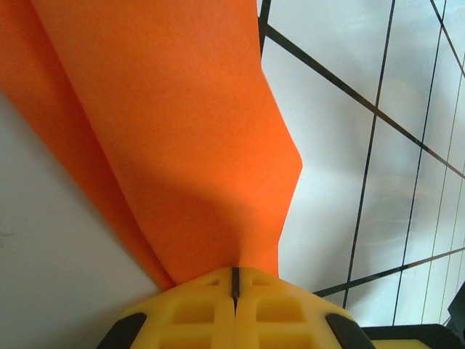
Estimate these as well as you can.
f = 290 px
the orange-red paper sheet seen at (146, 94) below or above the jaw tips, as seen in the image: above
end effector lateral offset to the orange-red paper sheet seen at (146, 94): left: 0.02 m
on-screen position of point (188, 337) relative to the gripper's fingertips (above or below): below
